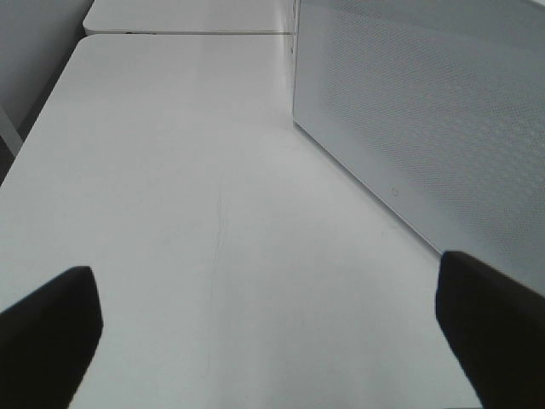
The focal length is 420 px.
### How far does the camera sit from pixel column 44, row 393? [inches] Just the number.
3.7

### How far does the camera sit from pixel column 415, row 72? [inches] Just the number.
14.2

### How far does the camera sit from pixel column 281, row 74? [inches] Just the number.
26.3

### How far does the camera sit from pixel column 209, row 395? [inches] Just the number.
13.6

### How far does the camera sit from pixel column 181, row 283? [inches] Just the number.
16.4

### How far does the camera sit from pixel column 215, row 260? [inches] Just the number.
17.1

